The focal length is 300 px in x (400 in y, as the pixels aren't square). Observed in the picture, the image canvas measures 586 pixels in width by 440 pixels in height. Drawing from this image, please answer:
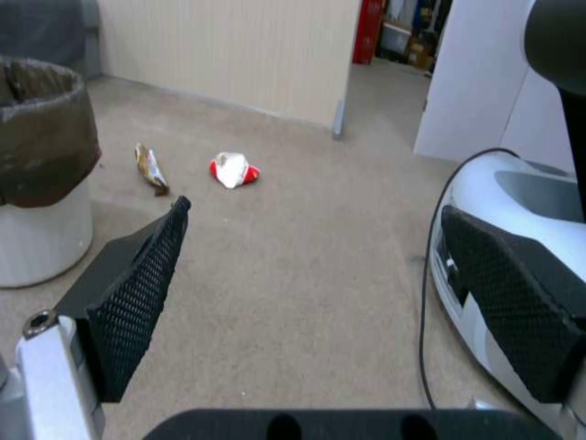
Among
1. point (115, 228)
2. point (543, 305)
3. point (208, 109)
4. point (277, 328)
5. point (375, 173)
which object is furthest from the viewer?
point (208, 109)

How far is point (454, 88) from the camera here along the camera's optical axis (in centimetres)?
132.3

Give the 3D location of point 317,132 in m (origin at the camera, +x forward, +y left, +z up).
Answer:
(1.450, -0.114, 0.316)

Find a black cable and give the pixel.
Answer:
(423, 288)

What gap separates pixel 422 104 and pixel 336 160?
1.449 m

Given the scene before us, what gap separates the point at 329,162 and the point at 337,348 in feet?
2.415

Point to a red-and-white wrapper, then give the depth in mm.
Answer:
(234, 169), 946 mm

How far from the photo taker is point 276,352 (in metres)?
0.541

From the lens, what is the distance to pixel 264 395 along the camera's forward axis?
48.3 centimetres

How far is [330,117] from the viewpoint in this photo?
4.953ft

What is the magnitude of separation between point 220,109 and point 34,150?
1038 millimetres

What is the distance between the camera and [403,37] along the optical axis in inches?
150.93

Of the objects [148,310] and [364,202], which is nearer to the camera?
[148,310]

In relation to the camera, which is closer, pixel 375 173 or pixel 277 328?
pixel 277 328

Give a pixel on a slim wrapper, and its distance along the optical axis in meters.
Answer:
[149,167], 0.905 meters

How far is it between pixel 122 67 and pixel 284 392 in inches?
61.66

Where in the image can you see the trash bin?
(36, 183)

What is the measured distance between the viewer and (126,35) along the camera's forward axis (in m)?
1.467

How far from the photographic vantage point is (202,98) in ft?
5.037

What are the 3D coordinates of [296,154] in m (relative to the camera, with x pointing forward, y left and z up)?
(1.206, -0.011, 0.198)

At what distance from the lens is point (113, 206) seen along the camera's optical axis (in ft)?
2.548
